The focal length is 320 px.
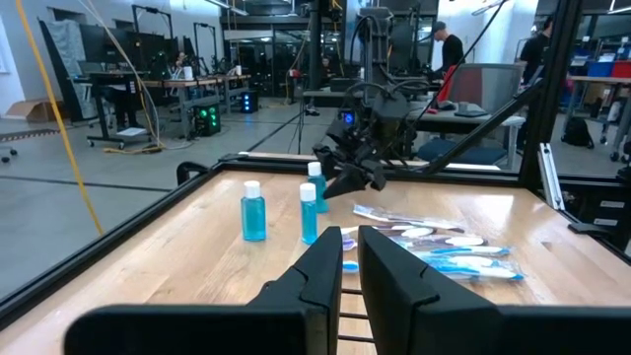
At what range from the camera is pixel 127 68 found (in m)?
4.289

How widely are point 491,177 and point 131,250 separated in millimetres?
734

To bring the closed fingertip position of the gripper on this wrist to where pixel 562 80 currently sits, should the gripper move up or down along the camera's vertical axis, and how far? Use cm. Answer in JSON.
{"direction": "up", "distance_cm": 22.1}

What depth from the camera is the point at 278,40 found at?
5.497m

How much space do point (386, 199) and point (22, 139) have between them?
6.005 m

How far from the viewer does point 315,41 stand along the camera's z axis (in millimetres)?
1362

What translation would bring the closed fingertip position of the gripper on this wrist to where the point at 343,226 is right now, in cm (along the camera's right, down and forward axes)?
(3.2, 5.7, 42.4)

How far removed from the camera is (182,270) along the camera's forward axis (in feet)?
1.355

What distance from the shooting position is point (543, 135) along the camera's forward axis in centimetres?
67.5

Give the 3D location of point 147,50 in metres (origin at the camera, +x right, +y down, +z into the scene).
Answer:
(-2.336, -1.777, 4.337)

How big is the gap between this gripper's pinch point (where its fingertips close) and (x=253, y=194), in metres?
0.365

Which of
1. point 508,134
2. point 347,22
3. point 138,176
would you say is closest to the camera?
point 347,22

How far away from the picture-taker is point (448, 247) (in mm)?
463

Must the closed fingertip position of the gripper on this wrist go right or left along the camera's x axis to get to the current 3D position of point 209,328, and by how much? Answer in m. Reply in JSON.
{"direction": "left", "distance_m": 0.022}

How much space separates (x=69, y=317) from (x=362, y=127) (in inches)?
19.40

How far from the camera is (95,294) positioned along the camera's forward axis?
0.366m

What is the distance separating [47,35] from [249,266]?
632.2cm

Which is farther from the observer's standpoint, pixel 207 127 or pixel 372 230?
pixel 207 127

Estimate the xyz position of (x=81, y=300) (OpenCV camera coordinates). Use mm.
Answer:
(-267, 135, 357)

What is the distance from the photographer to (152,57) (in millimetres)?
4402

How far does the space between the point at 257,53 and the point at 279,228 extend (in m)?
5.595

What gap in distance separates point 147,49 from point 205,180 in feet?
14.905

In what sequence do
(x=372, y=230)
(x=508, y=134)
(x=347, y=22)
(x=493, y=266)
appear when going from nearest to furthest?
(x=372, y=230) < (x=493, y=266) < (x=347, y=22) < (x=508, y=134)

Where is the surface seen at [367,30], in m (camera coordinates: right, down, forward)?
(0.101, -0.310, 0.656)

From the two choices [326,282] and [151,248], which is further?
[151,248]

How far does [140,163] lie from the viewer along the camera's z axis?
12.245 feet

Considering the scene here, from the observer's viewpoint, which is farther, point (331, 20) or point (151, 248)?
point (331, 20)
